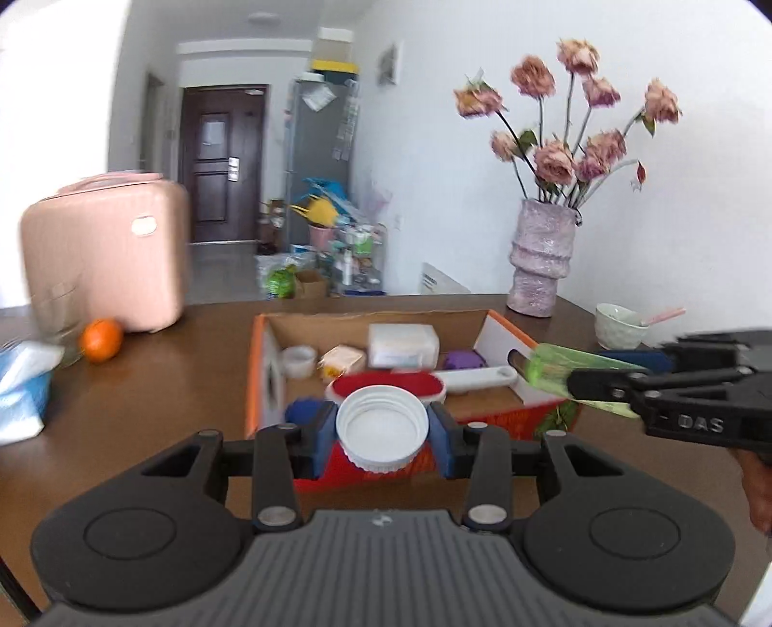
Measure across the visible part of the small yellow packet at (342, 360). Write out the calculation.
Real size: about 6.0 cm
Edges: (317, 368), (365, 353)
Apparent size = sqrt((365 - 317)^2 + (368 - 353)^2) = 50 px
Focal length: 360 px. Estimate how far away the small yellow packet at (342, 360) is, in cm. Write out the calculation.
Depth = focal length * real size / apparent size = 360 * 6.0 / 50 = 43.2 cm
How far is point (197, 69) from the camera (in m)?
3.237
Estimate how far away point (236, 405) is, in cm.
37.1
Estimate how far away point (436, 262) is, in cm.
161.3
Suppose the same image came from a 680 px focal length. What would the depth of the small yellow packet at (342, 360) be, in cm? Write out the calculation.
Depth = focal length * real size / apparent size = 680 * 6.0 / 50 = 81.6 cm
